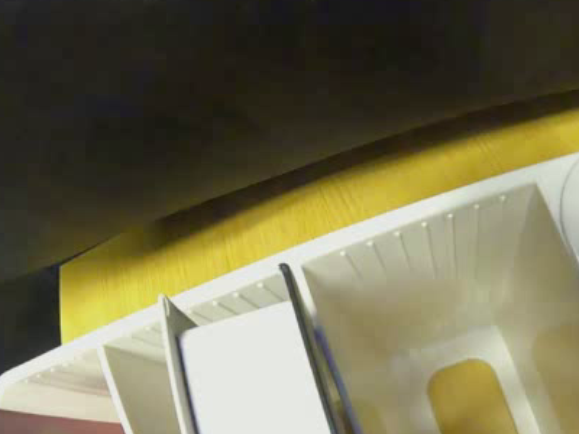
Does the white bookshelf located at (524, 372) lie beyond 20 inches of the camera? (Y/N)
N.
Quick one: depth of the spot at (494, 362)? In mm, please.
256 millimeters.
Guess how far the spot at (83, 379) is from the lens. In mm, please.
167 millimeters.
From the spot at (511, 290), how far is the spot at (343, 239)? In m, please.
0.121 meters.
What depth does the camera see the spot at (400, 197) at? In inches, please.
12.5 inches.
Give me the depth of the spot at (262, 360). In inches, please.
4.0 inches.
